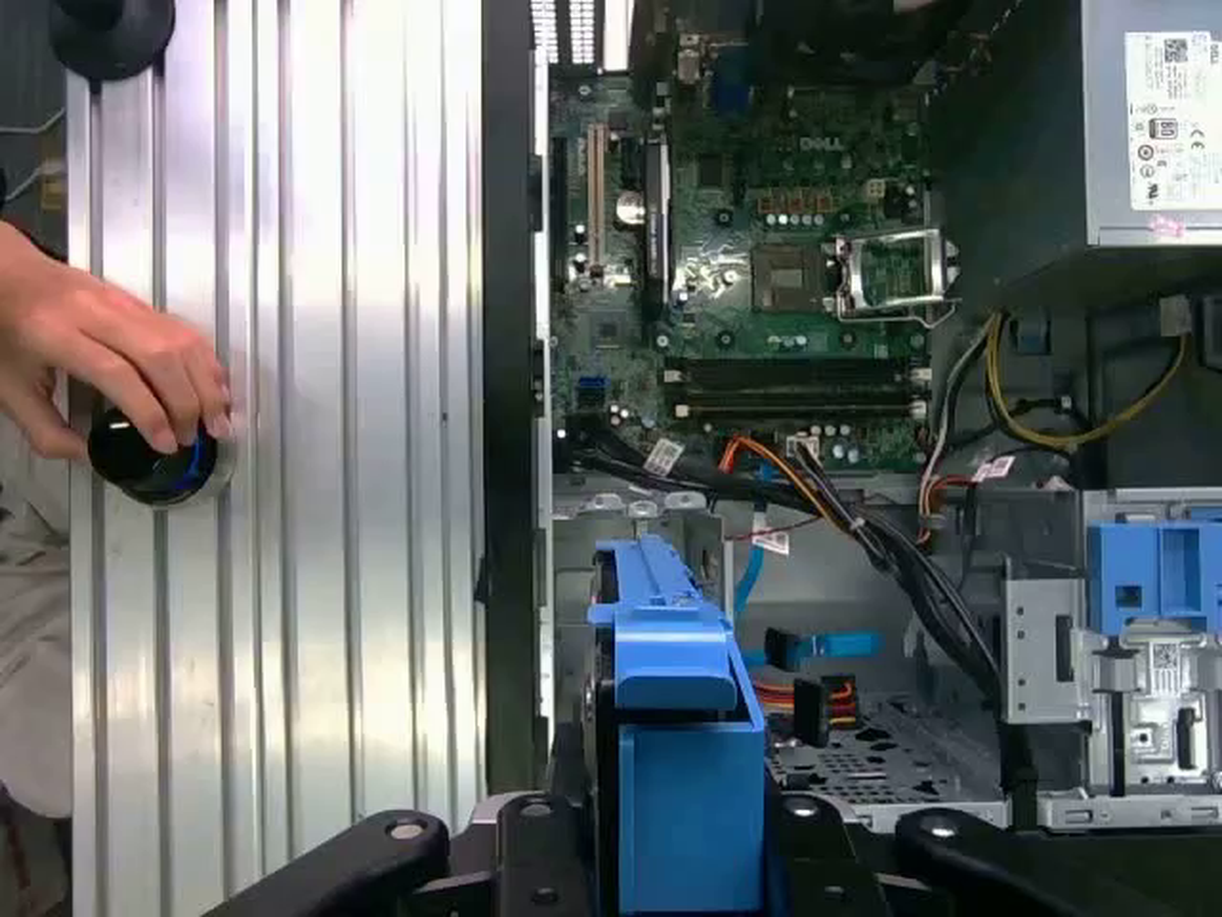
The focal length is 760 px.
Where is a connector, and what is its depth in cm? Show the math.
Pixel: (812, 709)
Opposite edges: (811, 681), (811, 744)
Apparent span = 744 - 681 = 63 px
True span ≈ 2.5 cm
Depth = focal length × true span / apparent span = 760 × 2.5 / 63 = 30.2 cm
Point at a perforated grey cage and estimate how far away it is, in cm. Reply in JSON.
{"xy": [879, 755], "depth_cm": 39.8}
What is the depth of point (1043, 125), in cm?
35.5
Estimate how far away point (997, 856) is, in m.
0.101
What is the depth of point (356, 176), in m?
0.480
